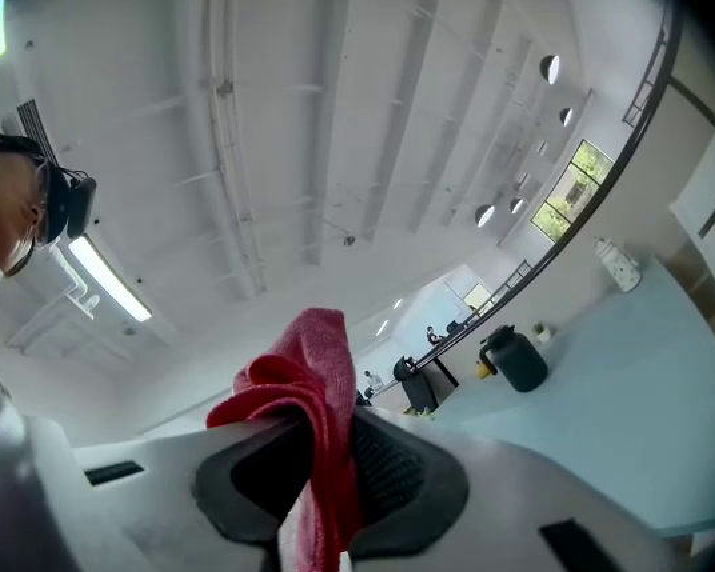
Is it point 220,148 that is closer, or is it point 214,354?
point 220,148

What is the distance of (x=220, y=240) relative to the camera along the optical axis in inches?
85.21

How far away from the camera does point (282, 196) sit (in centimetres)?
250.9

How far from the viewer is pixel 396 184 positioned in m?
3.781

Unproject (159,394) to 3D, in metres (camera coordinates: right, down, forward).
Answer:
(-2.923, 1.552, 1.874)

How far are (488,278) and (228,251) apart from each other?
6.075 metres

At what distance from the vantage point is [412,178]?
3.915 m

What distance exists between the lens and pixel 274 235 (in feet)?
9.177

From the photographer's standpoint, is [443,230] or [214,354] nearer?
[214,354]

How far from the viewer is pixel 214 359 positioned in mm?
2484

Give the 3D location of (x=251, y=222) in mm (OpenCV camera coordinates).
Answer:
(-1275, -811, 2218)

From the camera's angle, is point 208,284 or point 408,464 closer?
point 408,464

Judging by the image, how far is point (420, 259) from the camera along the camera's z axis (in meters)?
4.934

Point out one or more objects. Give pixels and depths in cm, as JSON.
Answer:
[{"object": "kettle", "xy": [516, 356], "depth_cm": 51.6}, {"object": "cloth", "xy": [318, 416], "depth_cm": 8.5}]

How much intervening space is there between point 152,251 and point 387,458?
2.770 metres

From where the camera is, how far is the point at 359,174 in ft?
10.436

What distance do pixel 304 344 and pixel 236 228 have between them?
2.618m

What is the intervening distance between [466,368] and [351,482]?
1.336 meters
